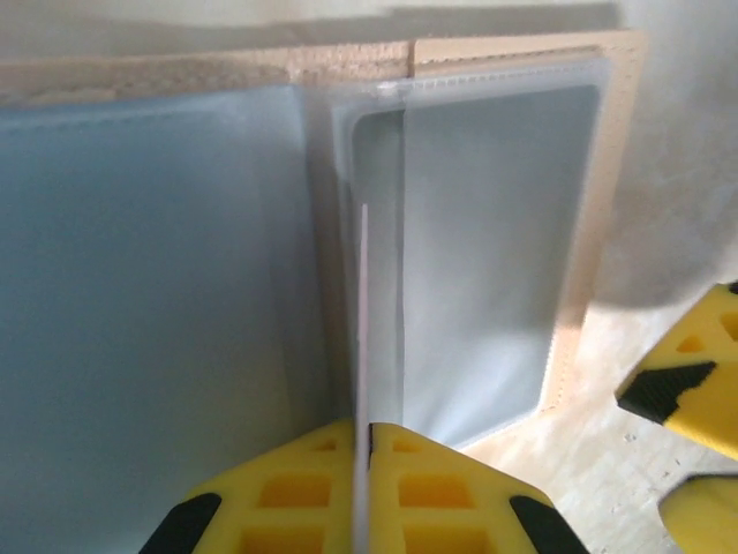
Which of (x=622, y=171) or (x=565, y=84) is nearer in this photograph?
(x=565, y=84)

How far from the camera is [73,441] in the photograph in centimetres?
6.9

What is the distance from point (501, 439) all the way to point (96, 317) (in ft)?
0.40

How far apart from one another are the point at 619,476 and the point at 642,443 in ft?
0.06

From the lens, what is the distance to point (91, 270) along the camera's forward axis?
6.1cm

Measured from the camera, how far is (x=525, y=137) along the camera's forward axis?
9.2cm

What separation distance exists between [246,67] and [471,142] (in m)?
0.04

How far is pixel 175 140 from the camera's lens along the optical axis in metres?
0.06

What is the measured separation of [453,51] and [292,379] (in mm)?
67

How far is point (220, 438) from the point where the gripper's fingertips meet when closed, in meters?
0.03

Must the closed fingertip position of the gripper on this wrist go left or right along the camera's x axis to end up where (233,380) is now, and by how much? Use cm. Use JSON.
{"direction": "left", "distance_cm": 2.3}

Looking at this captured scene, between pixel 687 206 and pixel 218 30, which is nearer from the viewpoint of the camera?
pixel 218 30

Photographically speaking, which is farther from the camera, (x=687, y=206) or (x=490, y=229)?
(x=687, y=206)

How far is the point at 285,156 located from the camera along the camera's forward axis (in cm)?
7.0

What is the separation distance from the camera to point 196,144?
6.3 cm

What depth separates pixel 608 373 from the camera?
0.16 m

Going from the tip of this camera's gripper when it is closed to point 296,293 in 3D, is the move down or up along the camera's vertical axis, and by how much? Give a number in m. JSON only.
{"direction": "up", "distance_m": 0.032}

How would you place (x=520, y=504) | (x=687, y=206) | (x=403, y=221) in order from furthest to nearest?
(x=687, y=206) → (x=403, y=221) → (x=520, y=504)

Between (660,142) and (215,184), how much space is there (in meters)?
0.12

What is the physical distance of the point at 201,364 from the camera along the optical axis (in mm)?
76

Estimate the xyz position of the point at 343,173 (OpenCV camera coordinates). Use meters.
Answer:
(-0.003, -0.018, 0.075)

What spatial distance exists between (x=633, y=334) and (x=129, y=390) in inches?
6.30

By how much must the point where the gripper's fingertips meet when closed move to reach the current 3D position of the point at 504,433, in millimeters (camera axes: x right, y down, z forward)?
(44, 13, 47)

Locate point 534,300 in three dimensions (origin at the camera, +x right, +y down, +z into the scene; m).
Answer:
(0.044, 0.005, 0.116)

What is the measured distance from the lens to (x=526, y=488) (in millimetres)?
65

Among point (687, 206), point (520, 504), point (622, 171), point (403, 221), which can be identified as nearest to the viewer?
point (520, 504)

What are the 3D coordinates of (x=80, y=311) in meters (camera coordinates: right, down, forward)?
(-0.039, 0.004, 0.062)
